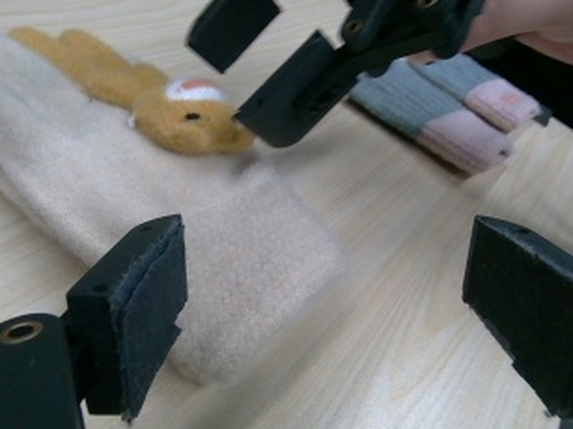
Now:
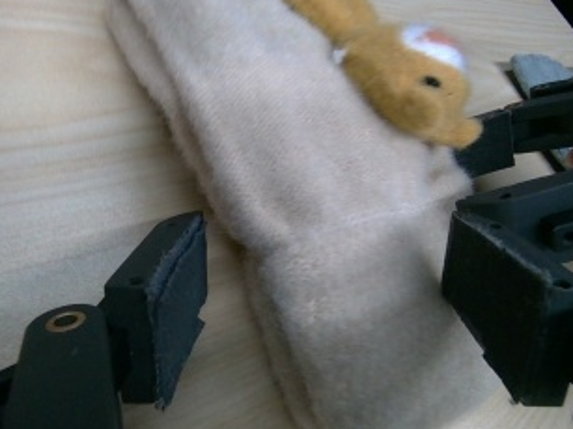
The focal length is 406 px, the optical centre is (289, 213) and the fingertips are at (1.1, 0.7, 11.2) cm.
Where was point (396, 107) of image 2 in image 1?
[172, 142]
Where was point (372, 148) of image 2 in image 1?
[169, 173]
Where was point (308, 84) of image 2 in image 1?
[110, 150]
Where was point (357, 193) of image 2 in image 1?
[167, 206]
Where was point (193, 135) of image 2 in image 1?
[37, 215]
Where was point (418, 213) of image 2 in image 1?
[228, 201]
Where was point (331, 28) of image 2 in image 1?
[126, 103]
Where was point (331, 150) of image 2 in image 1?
[138, 186]
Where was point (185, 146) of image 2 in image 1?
[40, 224]
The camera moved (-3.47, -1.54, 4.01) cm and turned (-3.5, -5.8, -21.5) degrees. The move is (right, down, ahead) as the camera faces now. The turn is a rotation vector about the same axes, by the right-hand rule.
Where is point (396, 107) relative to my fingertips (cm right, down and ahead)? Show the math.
Match in image 1: (172, 142)
Lens distortion: small
With the camera's turn undone = (172, 142) rotated by (3.5, 5.8, 21.5) degrees = (251, 88)
Shift in x = 251 - 396 = -145 px
Pixels from centre = 251 - 289 = -38 px
Depth = (focal length * move right - pixels from centre * move ahead) / shift = (406 * (-3.47) - (-38) * 4.01) / (-145) = (-1408.82 - (-152.38)) / (-145) = -1256.44 / (-145) = 8.7 cm
Right of the camera = (x - centre x) * depth / focal length = (396 - 289) * 8.7 / 406 = 2.3 cm
Down from the camera = (y - centre y) * depth / focal length = (107 - 213) * 8.7 / 406 = -2.3 cm
From the fingertips = (right, down, depth) - fingertips = (2.3, -2.3, 8.7) - (1.1, 0.7, 11.2) = (1.2, -3.0, -2.5) cm
Is that point where the fingertips would close? no
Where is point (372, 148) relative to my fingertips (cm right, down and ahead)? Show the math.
Match in image 1: (169, 173)
Lens distortion: small
With the camera's turn undone = (169, 173) rotated by (3.5, 5.8, 21.5) degrees = (238, 116)
Shift in x = 238 - 372 = -134 px
Pixels from centre = 238 - 289 = -51 px
Depth = (focal length * move right - pixels from centre * move ahead) / shift = (406 * (-3.47) - (-51) * 4.01) / (-134) = (-1408.82 - (-204.51)) / (-134) = -1204.31 / (-134) = 9.0 cm
Right of the camera = (x - centre x) * depth / focal length = (372 - 289) * 9.0 / 406 = 1.8 cm
Down from the camera = (y - centre y) * depth / focal length = (148 - 213) * 9.0 / 406 = -1.4 cm
From the fingertips = (right, down, depth) - fingertips = (1.8, -1.4, 9.0) - (1.1, 0.7, 11.2) = (0.7, -2.1, -2.2) cm
Is that point where the fingertips would close? no
